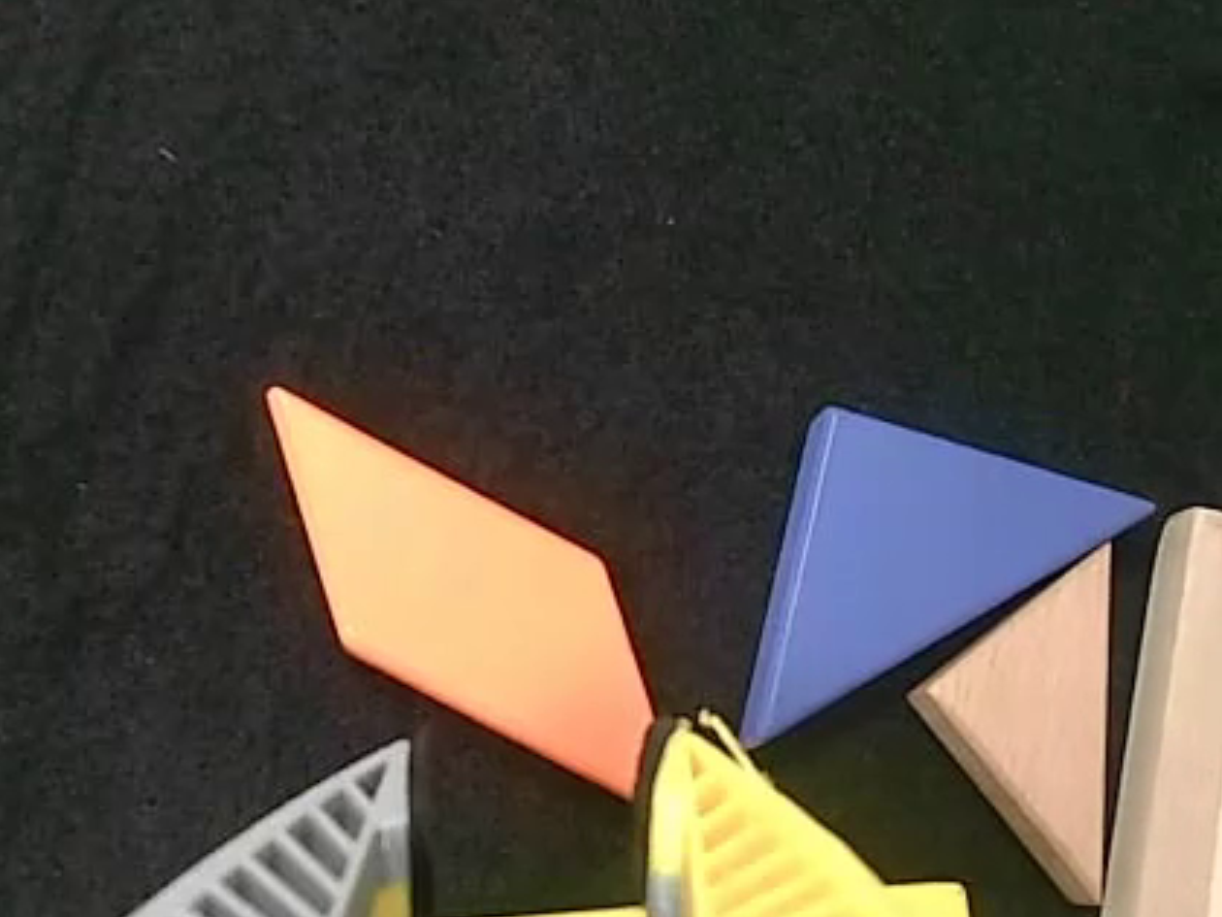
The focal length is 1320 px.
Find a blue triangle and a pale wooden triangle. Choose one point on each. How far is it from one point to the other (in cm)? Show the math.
Blue triangle: pixel (909, 554), depth ≈ 17.4 cm
Pale wooden triangle: pixel (1043, 714), depth ≈ 17.3 cm
Offset in the image plane ≈ 2.7 cm
Depth offset = 17.4 − 17.3 = 0.1 cm
Distance = √(offset in the image plane² + depth offset²) = √(2.7² + 0.1²) = 2.7 cm
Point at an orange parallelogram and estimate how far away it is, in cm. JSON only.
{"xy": [472, 598], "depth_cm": 17.1}
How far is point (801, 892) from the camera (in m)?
0.108
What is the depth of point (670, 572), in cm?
17.7
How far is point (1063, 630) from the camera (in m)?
0.175
